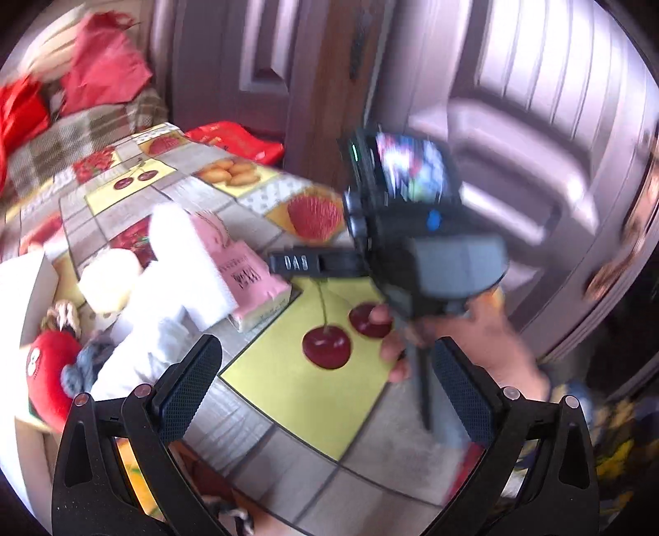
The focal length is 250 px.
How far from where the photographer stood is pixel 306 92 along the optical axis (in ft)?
1.725

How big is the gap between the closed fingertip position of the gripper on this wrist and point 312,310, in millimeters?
88

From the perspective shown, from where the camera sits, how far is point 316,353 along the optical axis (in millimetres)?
189

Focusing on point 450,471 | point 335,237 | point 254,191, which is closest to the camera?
point 450,471

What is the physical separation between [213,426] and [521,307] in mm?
774

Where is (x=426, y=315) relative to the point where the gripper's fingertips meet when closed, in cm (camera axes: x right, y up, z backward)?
(5.9, 0.8, -1.0)

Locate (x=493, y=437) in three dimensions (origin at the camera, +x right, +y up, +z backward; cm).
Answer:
(5.0, -5.0, -5.1)

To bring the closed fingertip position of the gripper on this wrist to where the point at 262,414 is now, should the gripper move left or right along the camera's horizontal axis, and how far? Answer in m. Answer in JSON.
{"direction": "left", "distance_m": 0.043}

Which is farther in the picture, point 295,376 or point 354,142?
point 295,376

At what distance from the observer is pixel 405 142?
0.156 metres

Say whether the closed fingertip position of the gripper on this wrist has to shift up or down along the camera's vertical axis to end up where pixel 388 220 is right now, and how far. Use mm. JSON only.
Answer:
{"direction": "up", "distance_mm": 63}

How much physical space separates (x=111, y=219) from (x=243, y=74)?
63.2 cm

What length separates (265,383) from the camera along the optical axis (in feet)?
0.542

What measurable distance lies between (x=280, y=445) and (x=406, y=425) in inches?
3.60

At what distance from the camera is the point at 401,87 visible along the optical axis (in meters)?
0.417

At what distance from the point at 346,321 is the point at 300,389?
0.073m

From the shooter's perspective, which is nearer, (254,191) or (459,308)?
(459,308)

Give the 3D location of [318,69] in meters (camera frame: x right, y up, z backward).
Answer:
(-0.015, 0.374, -0.365)

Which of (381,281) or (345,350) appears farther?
(345,350)

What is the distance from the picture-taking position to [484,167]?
453mm

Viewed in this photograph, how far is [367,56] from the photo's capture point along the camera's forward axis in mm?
318

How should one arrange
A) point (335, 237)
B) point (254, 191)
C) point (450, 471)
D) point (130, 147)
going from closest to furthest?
point (450, 471), point (335, 237), point (254, 191), point (130, 147)

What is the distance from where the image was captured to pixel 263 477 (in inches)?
4.60

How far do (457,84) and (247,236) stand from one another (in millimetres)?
527

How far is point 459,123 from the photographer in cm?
42.2

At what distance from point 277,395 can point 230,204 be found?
236 millimetres

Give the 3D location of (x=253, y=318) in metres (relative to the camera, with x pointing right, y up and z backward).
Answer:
(-0.056, -0.038, -0.188)
